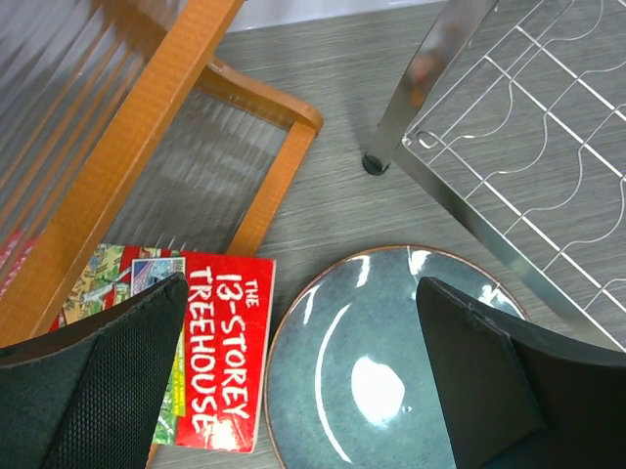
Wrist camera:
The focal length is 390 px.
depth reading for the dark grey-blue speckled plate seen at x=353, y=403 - 11.6 inches
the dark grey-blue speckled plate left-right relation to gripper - right
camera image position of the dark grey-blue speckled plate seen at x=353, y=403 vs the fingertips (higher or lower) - lower
